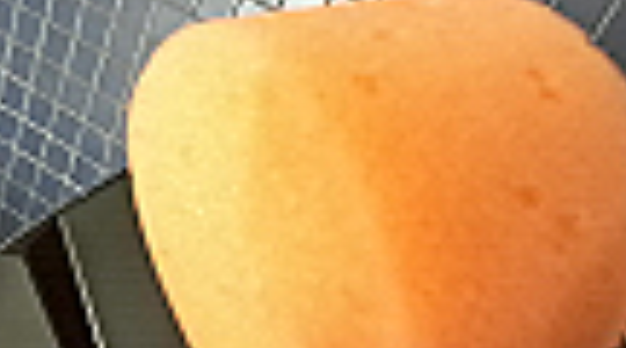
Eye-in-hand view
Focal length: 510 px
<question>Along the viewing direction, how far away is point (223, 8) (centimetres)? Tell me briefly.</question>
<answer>The distance between the lens and point (223, 8) is 60.9 cm.</answer>
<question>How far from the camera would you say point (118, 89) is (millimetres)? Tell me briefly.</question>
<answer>The z-distance from the camera to point (118, 89) is 683 mm.</answer>
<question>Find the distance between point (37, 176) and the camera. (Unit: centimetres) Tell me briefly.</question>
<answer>The distance from the camera to point (37, 176) is 76.2 cm.</answer>
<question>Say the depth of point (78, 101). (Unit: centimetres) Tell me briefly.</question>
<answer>The distance from the camera to point (78, 101) is 70.8 cm.</answer>
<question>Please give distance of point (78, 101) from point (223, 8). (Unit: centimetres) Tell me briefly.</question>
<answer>The vector from point (78, 101) to point (223, 8) has a length of 26.1 cm.</answer>
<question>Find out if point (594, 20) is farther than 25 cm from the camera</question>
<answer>Yes.</answer>
